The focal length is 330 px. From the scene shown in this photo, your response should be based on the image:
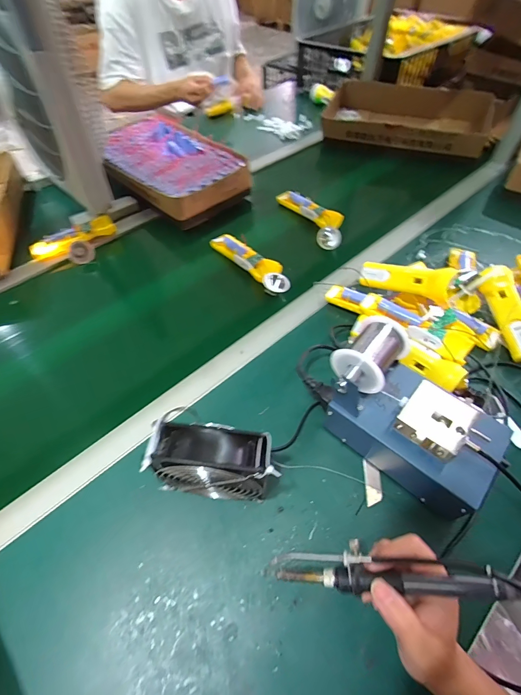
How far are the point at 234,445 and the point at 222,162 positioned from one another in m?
0.649

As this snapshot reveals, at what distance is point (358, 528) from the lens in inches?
15.10

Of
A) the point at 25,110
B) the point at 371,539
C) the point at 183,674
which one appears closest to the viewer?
the point at 183,674

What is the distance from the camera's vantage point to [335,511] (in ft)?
1.300

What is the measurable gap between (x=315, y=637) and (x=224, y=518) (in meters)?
0.145

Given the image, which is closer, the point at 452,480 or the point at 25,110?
the point at 452,480

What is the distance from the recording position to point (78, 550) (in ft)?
1.254

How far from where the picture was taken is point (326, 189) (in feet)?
4.226

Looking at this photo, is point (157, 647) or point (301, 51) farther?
point (301, 51)

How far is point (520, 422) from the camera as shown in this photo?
44.8 cm

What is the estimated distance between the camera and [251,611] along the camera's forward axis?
1.130ft

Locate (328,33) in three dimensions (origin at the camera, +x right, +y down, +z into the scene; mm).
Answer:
(254, -1182, 1260)

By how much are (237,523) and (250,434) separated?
128mm

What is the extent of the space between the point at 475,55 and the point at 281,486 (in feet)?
4.459

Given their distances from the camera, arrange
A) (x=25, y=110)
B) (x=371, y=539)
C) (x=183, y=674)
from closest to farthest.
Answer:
(x=183, y=674) → (x=371, y=539) → (x=25, y=110)

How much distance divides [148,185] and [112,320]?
45.5 cm

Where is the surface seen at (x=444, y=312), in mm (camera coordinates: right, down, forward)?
(278, -54, 506)

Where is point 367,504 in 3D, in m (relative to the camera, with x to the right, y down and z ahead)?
(0.128, 0.188, 0.400)

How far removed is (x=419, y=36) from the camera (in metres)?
1.155

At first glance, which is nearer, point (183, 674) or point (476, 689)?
point (476, 689)

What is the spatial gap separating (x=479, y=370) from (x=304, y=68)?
1201 millimetres

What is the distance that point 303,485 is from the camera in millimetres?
416

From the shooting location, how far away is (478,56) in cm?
99.5
